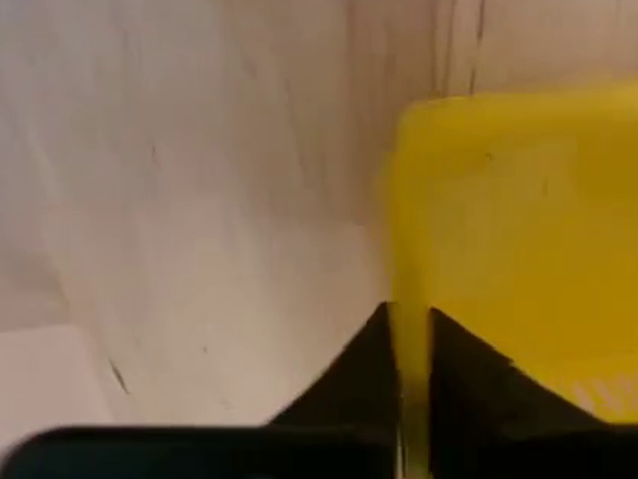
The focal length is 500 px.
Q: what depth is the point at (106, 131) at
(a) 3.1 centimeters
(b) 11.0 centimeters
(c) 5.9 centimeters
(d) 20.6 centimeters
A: (b) 11.0 centimeters
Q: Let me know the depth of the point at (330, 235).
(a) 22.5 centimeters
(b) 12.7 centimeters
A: (b) 12.7 centimeters
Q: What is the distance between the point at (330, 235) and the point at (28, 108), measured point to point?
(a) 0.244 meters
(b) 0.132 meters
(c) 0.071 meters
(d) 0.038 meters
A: (c) 0.071 meters
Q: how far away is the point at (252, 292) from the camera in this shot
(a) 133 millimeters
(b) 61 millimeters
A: (a) 133 millimeters
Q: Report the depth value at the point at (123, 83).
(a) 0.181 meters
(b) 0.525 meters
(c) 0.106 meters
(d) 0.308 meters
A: (c) 0.106 meters
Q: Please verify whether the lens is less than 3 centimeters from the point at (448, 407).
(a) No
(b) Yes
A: (a) No
